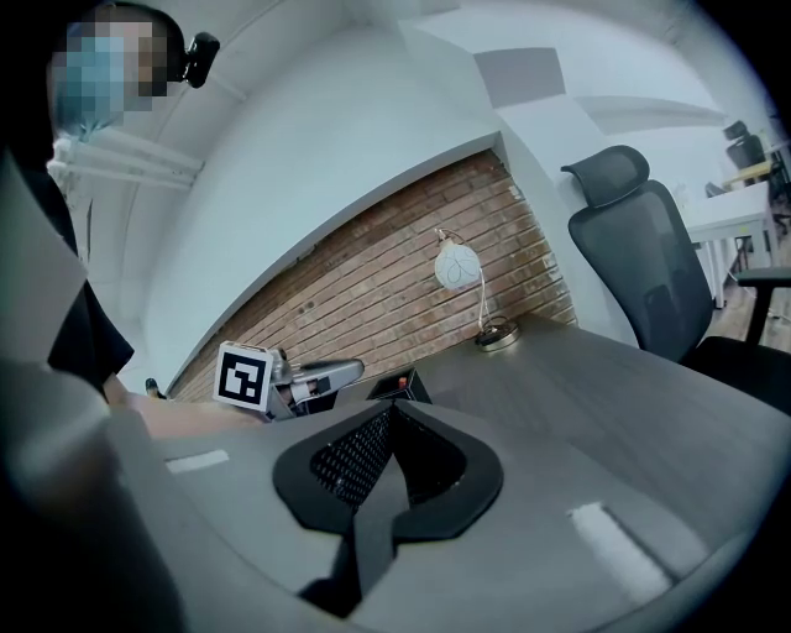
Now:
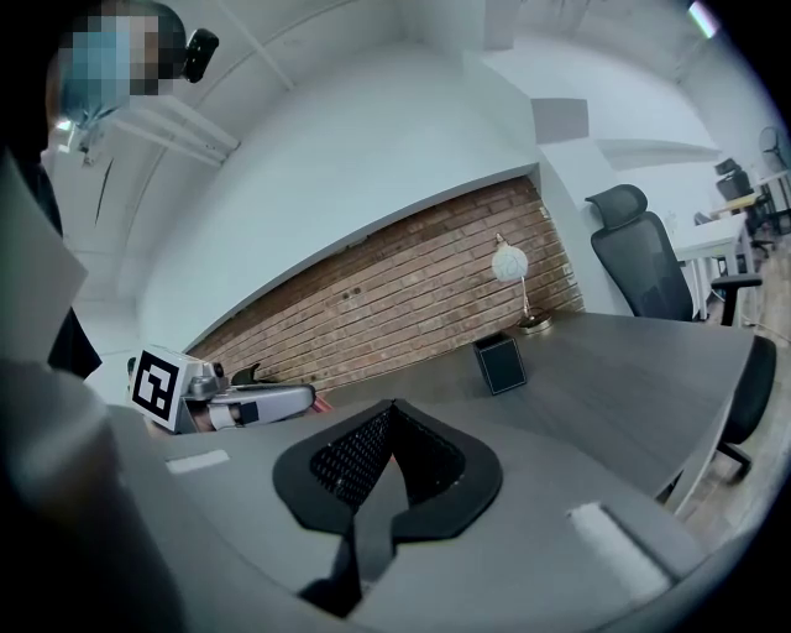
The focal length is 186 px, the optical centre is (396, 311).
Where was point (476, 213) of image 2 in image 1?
[428, 204]
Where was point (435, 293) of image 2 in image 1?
[386, 303]
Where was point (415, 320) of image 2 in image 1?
[368, 333]
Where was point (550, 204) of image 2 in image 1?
[521, 181]
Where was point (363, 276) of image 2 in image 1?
[315, 289]
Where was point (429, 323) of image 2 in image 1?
[382, 335]
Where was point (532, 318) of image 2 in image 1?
[493, 330]
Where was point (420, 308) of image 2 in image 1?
[372, 320]
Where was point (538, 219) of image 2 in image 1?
[507, 202]
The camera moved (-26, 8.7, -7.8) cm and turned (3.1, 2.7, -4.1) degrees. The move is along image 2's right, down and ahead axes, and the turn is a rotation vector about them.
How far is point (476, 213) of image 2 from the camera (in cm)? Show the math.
Same point in image 1: (428, 204)
Lens distortion: too large to triangulate
Depth by eye ≈ 79.7 cm
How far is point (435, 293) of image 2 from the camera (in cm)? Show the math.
Same point in image 1: (386, 303)
Lens distortion: small
With the camera's turn undone = (386, 303) rotated by (-3.1, -2.7, 4.1) degrees = (377, 312)
Disparity in x = 377 − 435 = -58 px
Pixels from centre = 377 − 396 = -19 px
Depth = (focal length × move right − pixels from centre × move ahead) / disparity = (186 × (-26) − (-19) × (-7.8)) / (-58) = (-4836 − 148.2) / (-58) = -4984.2 / (-58) = 85.9 cm
